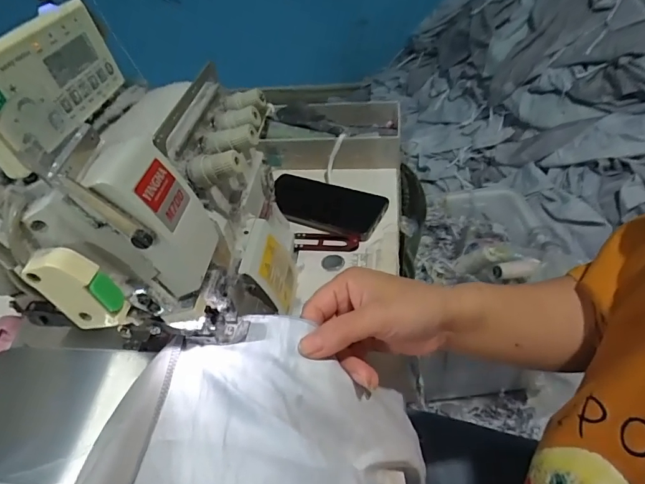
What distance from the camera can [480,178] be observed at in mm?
1934

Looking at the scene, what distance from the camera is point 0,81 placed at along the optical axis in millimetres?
262

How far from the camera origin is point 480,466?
21.50 inches

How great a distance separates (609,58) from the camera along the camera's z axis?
67.13 inches

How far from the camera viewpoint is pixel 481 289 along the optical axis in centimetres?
34.6

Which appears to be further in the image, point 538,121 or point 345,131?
point 538,121

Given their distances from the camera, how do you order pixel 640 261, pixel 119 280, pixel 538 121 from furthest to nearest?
1. pixel 538 121
2. pixel 640 261
3. pixel 119 280

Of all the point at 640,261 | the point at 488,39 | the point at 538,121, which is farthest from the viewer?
the point at 488,39

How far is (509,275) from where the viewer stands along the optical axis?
3.469 ft

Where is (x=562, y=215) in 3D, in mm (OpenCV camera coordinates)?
(860, -95, 1550)

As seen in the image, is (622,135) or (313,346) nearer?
(313,346)

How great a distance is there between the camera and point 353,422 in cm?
29.6

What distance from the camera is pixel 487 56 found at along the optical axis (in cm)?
203.0

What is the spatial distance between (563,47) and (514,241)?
111.1cm

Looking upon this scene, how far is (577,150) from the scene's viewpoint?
1678 millimetres

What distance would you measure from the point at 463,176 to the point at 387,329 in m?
1.81

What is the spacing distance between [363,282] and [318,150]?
14.08 inches

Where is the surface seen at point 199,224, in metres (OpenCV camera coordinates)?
(-0.078, -0.011, 0.272)

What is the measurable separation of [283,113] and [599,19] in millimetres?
1754

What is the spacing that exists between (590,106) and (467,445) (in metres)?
1.68

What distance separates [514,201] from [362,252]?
98.8 centimetres

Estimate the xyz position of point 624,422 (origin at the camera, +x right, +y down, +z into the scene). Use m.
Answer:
(0.188, 0.112, 0.269)

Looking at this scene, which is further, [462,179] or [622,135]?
[462,179]
